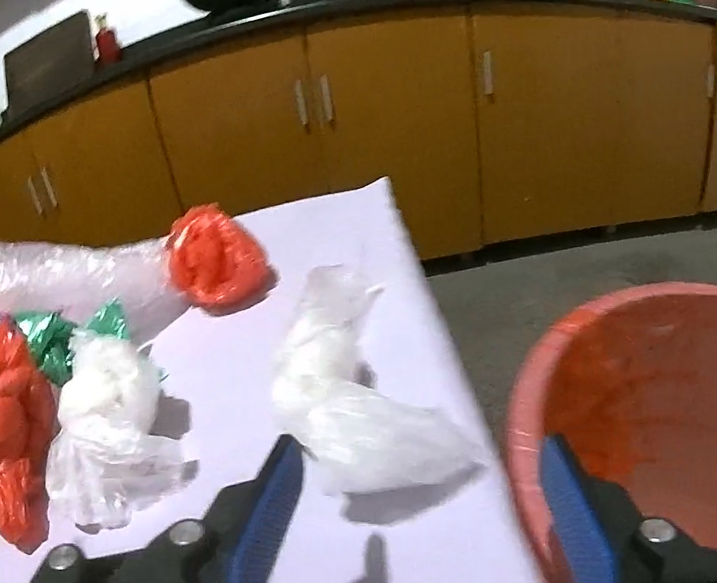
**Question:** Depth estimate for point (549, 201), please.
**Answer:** I'd say 113.1 centimeters.

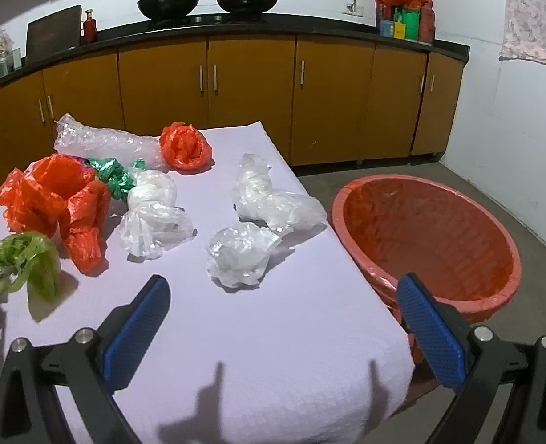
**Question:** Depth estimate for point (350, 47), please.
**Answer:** I'd say 102.1 centimeters.

